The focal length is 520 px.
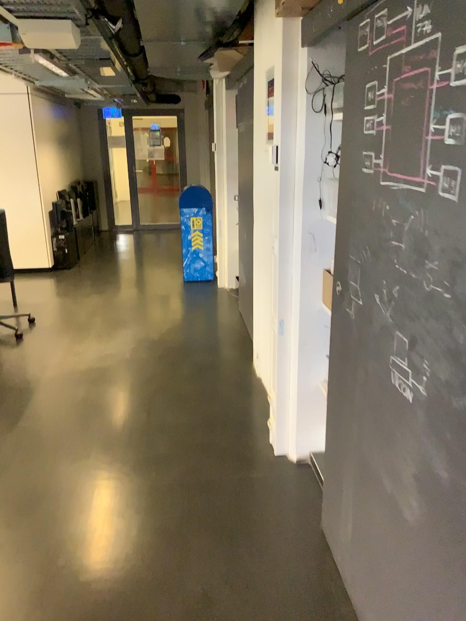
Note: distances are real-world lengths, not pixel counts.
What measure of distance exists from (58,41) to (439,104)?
253cm

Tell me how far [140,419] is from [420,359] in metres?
2.12

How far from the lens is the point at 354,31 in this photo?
1515 millimetres

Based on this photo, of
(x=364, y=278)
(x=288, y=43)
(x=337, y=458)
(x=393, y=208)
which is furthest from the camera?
(x=288, y=43)

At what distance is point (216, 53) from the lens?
387cm

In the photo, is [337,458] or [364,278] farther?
[337,458]

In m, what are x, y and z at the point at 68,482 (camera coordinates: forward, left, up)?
(2.44, 0.78, -0.85)

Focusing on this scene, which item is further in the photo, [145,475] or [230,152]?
[230,152]

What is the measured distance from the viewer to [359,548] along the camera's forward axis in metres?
1.67

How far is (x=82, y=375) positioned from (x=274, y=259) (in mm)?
1811

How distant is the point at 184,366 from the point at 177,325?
83 cm

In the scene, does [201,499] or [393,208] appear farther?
[201,499]

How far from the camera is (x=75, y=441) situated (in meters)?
2.78

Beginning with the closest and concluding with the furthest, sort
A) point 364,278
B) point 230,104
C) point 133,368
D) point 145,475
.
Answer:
point 364,278
point 145,475
point 133,368
point 230,104

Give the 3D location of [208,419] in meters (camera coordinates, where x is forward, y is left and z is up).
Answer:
(3.00, 0.14, -0.68)

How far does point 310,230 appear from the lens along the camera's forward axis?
2.26m

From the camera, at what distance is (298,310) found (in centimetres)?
239

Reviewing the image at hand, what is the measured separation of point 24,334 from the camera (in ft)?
13.9

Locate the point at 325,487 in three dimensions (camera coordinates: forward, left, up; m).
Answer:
(2.14, -0.39, -0.76)

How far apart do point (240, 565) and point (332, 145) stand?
1678 mm

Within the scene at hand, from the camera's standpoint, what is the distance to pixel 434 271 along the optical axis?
110 cm

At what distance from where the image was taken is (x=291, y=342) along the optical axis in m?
2.43

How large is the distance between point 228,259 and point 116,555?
3303mm
